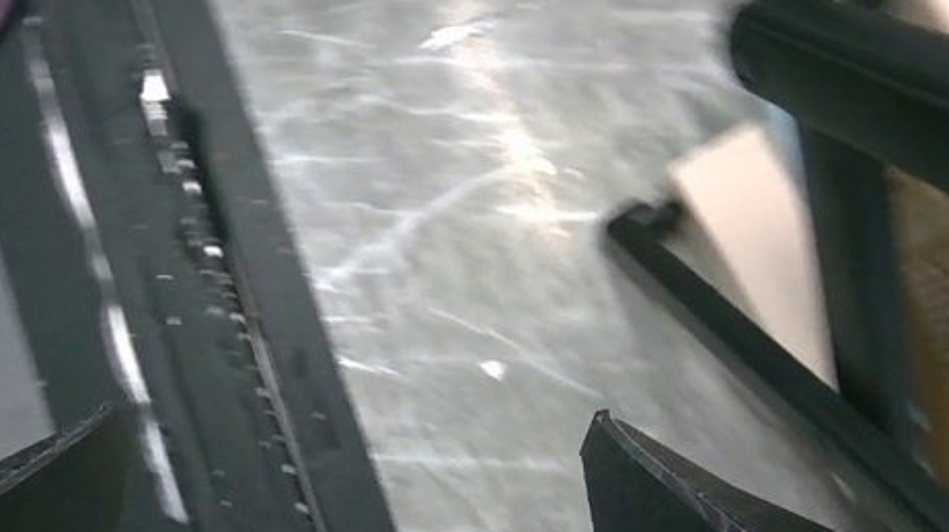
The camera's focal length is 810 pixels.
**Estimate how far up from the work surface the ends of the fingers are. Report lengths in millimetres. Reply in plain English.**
To bring its tips level with the work surface, the hand must descend 260 mm.

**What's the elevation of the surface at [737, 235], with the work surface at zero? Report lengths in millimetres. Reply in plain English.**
The surface at [737, 235] is 35 mm above the work surface.

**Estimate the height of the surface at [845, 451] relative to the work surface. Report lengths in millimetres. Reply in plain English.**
Relative to the work surface, the height of the surface at [845, 451] is 127 mm.

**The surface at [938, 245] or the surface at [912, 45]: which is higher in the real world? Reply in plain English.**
The one that's higher is the surface at [912, 45].

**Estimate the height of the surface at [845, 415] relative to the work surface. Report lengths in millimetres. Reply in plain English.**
The surface at [845, 415] is 124 mm above the work surface.

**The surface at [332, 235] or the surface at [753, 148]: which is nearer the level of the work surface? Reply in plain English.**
Of the surface at [332, 235] and the surface at [753, 148], the surface at [332, 235] is lower.

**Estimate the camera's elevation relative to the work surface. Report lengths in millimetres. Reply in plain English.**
The camera is 408 mm above the work surface.

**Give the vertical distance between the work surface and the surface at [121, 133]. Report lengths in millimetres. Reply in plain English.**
Measured up from the work surface, the surface at [121, 133] is at 0 mm.

